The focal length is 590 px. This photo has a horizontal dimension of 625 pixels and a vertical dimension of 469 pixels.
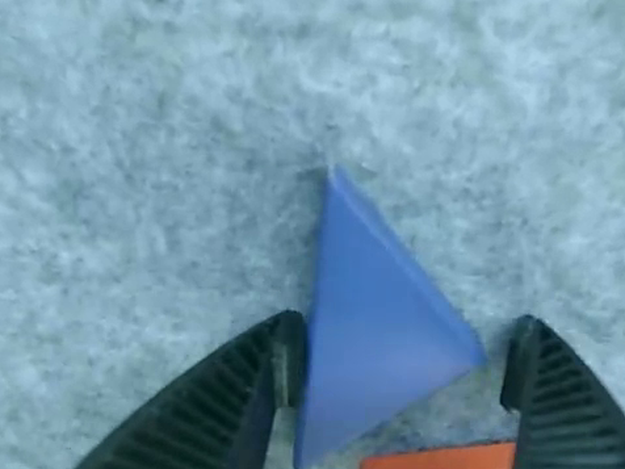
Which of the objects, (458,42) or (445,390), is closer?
(458,42)

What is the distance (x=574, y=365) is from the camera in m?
0.10

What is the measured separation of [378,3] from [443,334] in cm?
5.7

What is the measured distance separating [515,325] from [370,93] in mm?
54

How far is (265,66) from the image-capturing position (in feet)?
0.32

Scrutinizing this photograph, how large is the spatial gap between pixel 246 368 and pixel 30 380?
55 millimetres

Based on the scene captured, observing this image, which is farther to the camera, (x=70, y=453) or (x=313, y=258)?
(x=70, y=453)

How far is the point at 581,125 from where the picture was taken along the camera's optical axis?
0.319 feet

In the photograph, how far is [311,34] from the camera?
0.10 meters

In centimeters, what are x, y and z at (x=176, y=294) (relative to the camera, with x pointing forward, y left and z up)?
(11.9, 2.7, -1.2)

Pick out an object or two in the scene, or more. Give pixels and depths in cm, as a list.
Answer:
- dark blue triangle (373, 323): 10.4 cm

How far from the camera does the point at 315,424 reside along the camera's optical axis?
4.50 inches

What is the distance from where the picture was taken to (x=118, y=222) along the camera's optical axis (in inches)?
4.46

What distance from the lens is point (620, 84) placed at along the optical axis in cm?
9.4

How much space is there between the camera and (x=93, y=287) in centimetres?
12.0

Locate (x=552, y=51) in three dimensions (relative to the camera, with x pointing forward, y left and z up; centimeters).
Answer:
(9.3, -3.8, 2.9)

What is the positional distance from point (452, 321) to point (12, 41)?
0.292 ft

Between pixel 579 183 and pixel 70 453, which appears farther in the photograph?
pixel 70 453
